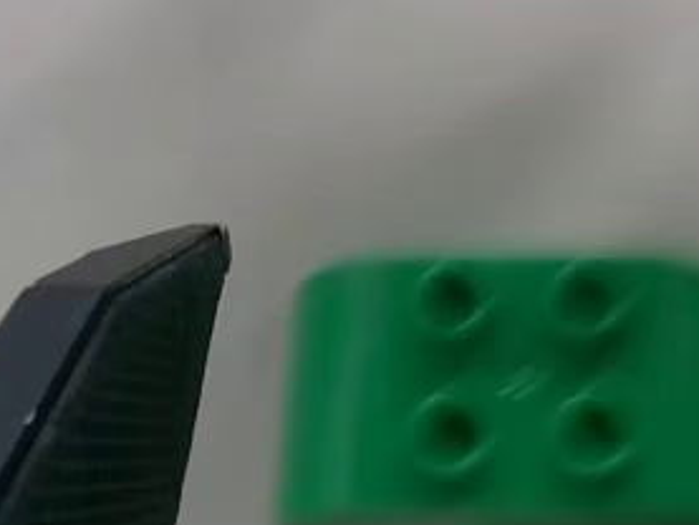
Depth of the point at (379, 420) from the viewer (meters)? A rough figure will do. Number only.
0.12
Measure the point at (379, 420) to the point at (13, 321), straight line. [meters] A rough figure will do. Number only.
0.05
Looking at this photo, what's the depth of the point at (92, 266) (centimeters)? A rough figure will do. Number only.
9
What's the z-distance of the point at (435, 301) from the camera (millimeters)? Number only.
129
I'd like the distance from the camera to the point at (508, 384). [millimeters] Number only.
121
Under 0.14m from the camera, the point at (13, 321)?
yes
